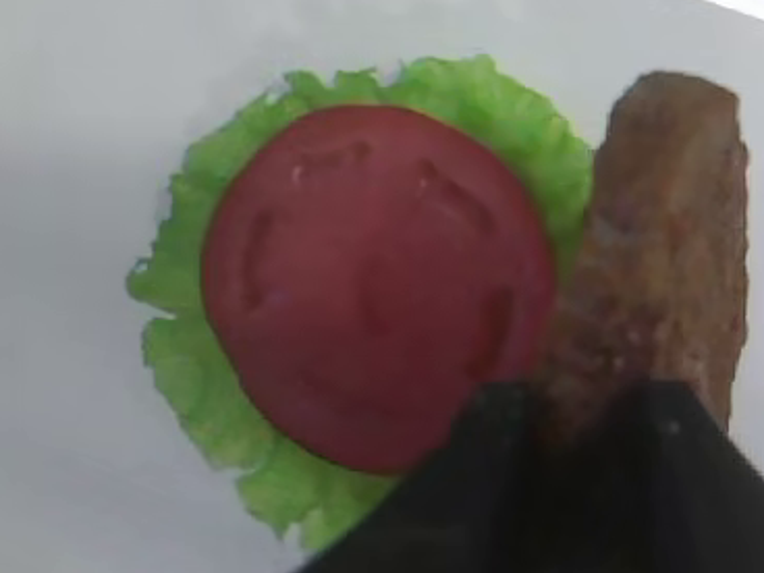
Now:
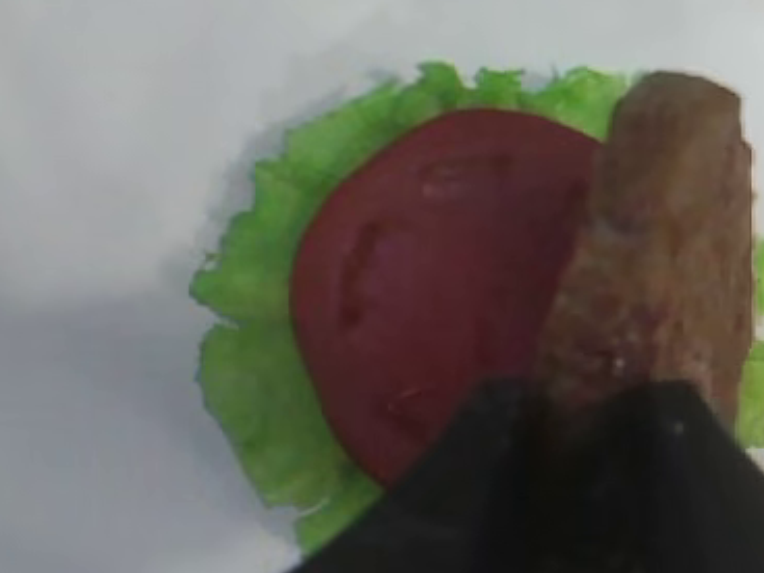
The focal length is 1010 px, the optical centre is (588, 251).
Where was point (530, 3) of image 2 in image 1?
[401, 3]
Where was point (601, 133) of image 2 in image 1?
[454, 114]
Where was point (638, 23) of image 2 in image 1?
[500, 7]
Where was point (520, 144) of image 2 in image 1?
[376, 133]
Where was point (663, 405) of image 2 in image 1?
on the gripper
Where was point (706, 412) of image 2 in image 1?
on the gripper
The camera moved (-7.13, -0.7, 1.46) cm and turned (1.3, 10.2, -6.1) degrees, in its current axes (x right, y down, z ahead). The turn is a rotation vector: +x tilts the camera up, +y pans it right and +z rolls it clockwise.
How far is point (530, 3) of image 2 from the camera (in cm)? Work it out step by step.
Match in image 1: (401, 3)
Lens distortion: small
Corrected for the turn = (401, 3) rotated by (-1.3, -10.2, 6.1) degrees = (237, -13)
Parallax in x = 237 - 530 = -293 px
Pixels from centre = 237 - 588 = -351 px
Depth = (focal length * move right - pixels from centre * move ahead) / parallax = (1010 * (-7.13) - (-351) * 1.46) / (-293) = (-7201.3 - (-512.46)) / (-293) = -6688.84 / (-293) = 22.8 cm
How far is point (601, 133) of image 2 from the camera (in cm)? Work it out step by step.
Match in image 1: (454, 114)
Lens distortion: small
Corrected for the turn = (454, 114) rotated by (-1.3, -10.2, 6.1) degrees = (281, 109)
Parallax in x = 281 - 601 = -320 px
Pixels from centre = 281 - 588 = -307 px
Depth = (focal length * move right - pixels from centre * move ahead) / parallax = (1010 * (-7.13) - (-307) * 1.46) / (-320) = (-7201.3 - (-448.22)) / (-320) = -6753.08 / (-320) = 21.1 cm
